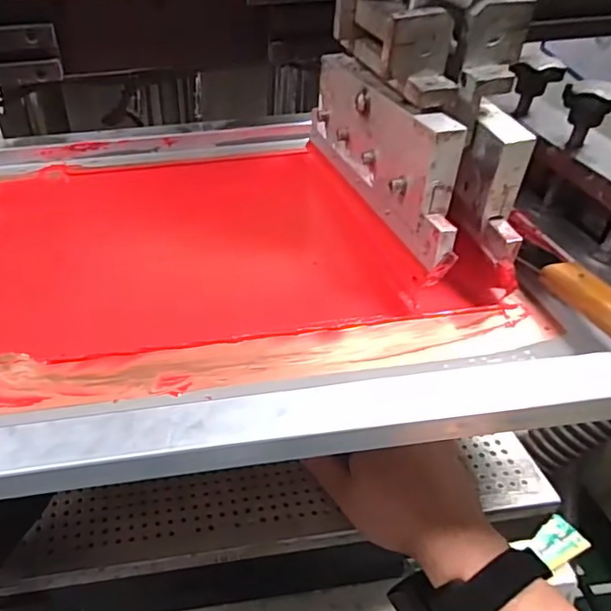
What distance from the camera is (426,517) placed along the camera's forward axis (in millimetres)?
368

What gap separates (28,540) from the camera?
0.36 m

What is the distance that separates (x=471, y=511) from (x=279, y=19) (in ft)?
1.61

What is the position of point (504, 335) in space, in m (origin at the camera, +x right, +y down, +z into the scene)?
(0.113, 0.020, 0.349)

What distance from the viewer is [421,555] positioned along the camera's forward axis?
0.36 meters

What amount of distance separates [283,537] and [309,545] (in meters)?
0.02

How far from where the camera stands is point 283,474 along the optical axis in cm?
44.0

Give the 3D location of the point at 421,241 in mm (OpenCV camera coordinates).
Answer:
(64, -36, 345)

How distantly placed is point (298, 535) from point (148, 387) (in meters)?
0.19

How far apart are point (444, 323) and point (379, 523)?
14.7cm

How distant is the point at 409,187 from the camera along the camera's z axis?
1.145ft

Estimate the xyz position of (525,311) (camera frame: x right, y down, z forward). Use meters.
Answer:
(0.131, 0.007, 0.370)

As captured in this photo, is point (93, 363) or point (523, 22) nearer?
point (93, 363)

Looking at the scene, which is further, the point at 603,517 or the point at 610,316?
the point at 603,517

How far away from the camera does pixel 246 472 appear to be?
0.44 m

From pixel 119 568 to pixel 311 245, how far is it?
10.91 inches

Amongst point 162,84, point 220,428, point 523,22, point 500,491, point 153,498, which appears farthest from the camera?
point 162,84

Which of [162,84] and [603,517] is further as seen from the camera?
[603,517]

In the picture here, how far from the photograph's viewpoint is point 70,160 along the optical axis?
52.2 centimetres

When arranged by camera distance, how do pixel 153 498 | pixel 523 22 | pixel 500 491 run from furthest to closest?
pixel 500 491 > pixel 153 498 > pixel 523 22

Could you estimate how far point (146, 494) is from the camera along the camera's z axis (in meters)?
0.41

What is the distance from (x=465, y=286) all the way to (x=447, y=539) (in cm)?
16.5

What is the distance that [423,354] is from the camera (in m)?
0.33
